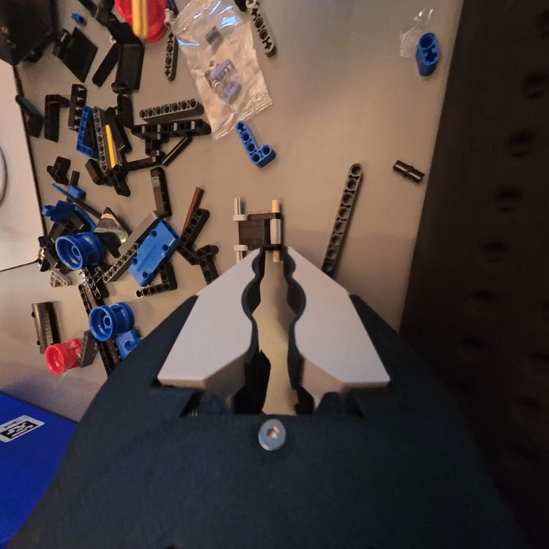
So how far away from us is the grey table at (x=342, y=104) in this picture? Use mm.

approximately 135 mm

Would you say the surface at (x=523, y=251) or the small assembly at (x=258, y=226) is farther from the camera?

the small assembly at (x=258, y=226)

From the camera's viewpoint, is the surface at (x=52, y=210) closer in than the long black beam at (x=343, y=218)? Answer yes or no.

no

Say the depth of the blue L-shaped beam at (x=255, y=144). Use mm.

approximately 149 mm

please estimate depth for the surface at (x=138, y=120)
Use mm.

approximately 190 mm

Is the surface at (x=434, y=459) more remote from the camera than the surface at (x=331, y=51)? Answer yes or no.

no

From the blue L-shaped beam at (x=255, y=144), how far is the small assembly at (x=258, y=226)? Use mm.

approximately 52 mm

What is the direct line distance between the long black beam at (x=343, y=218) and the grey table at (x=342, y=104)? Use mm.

approximately 67 mm

